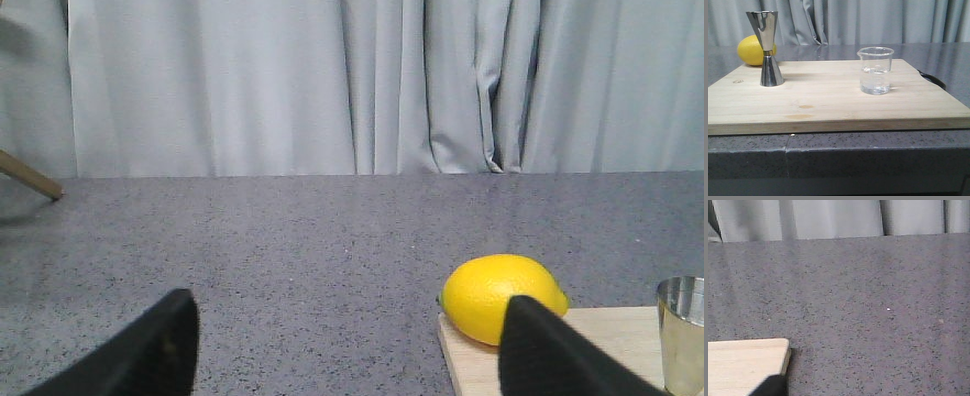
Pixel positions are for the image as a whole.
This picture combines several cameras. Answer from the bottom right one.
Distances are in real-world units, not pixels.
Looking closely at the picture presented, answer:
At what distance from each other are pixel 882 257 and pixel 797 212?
0.191 metres

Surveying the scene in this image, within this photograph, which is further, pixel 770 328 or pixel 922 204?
pixel 922 204

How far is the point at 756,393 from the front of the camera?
0.102 metres

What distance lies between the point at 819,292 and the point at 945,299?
17.7cm

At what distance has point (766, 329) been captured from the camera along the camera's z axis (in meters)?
0.539

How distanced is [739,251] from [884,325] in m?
0.343

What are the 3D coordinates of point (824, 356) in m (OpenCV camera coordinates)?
(-0.016, 0.065, 0.481)

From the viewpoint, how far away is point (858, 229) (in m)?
0.759

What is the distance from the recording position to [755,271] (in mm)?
679

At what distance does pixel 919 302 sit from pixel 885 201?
25.5cm

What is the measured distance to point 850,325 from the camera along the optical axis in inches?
20.69

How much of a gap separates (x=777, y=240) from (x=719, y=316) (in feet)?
0.838

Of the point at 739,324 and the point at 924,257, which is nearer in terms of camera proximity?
the point at 739,324

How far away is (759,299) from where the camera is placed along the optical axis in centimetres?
60.3

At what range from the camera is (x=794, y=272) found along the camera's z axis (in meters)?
0.664

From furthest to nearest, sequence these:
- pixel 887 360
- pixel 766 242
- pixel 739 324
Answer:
1. pixel 766 242
2. pixel 739 324
3. pixel 887 360

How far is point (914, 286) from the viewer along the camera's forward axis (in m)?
0.592

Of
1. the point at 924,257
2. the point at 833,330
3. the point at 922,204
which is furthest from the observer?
the point at 922,204

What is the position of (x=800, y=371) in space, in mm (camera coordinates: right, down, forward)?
(-41, 79, 462)

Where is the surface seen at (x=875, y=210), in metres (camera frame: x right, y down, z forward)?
(0.064, -0.156, 0.737)

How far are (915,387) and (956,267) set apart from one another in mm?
269

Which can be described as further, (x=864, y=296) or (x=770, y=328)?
(x=864, y=296)

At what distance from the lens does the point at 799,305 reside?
580mm
